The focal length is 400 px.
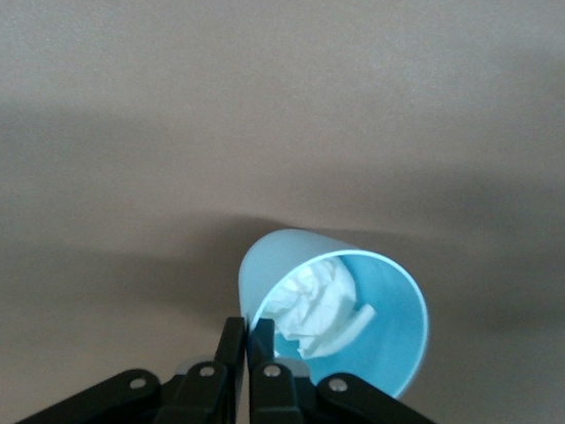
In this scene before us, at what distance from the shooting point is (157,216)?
225 millimetres

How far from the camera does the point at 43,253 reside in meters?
0.223

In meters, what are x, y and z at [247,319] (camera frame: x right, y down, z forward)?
(-0.014, 0.044, 0.163)

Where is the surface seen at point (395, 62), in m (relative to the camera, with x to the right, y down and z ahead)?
(0.062, -0.081, 0.215)

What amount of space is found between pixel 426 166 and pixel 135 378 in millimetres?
189

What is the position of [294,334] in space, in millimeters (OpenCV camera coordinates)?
(6, 63, 207)

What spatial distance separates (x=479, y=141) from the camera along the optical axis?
232 millimetres

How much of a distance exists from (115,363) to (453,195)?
0.232 meters

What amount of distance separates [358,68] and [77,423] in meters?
0.198

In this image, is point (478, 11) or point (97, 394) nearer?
point (97, 394)

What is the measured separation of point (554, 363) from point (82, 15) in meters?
0.362

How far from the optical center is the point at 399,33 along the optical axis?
0.212 m

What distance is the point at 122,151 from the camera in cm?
21.3

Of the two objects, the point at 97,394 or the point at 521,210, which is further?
the point at 521,210

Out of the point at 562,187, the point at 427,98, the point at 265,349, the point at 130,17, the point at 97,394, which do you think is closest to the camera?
the point at 97,394

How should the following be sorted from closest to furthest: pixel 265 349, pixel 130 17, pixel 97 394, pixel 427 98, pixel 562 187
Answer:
1. pixel 97 394
2. pixel 265 349
3. pixel 130 17
4. pixel 427 98
5. pixel 562 187

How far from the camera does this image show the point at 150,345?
9.65 inches

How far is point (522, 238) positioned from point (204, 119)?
8.18 inches

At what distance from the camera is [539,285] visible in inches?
10.24

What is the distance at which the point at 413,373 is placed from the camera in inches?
6.74

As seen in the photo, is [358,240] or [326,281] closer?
[326,281]

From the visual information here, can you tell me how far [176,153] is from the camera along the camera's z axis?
0.217 meters

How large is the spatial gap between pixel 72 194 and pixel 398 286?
17.9 centimetres
